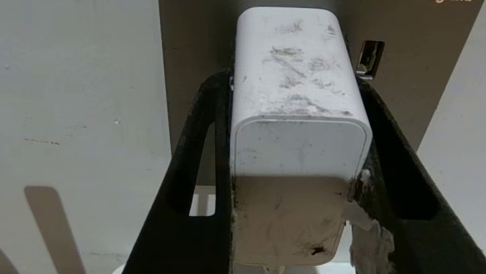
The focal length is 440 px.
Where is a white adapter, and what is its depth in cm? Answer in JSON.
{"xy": [299, 134], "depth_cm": 9.2}
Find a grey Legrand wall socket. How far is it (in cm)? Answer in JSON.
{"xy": [404, 3], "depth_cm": 11.3}
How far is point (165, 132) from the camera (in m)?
0.16
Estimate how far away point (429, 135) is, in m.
0.16
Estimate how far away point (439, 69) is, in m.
0.13
